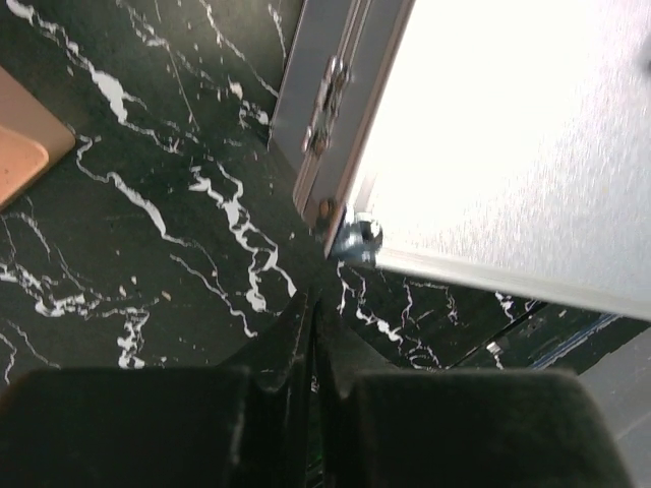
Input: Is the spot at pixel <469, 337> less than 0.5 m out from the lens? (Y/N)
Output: Y
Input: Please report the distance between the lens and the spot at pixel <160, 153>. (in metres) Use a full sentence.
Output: The camera sees the spot at pixel <160, 153> at a depth of 0.240 m.
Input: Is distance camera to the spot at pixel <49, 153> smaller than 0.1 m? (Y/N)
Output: N
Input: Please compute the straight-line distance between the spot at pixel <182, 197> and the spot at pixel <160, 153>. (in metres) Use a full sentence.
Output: distance from the spot at pixel <182, 197> to the spot at pixel <160, 153> is roughly 0.030 m
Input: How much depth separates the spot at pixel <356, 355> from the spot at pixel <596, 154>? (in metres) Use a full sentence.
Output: The distance from the camera to the spot at pixel <596, 154> minus the distance to the spot at pixel <356, 355> comes out to 0.031 m.
